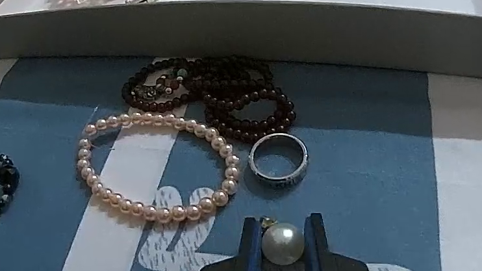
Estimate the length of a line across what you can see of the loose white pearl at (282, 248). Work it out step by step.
Physical size ≈ 1.4 cm
Opposite edges: (281, 266), (284, 222)
Size in the image = √((284 − 281)² + (266 − 222)²) = 44 px
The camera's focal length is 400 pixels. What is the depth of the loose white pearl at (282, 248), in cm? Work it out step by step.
Distance from the camera = focal length × physical size ÷ size in the image = 400 × 1.4 ÷ 44 = 12.7 cm
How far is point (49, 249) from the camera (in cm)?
12.9
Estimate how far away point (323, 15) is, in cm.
15.3
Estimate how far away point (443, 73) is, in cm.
16.6
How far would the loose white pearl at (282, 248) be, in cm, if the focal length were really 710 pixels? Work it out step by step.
Distance from the camera = focal length × physical size ÷ size in the image = 710 × 1.4 ÷ 44 = 22.6 cm
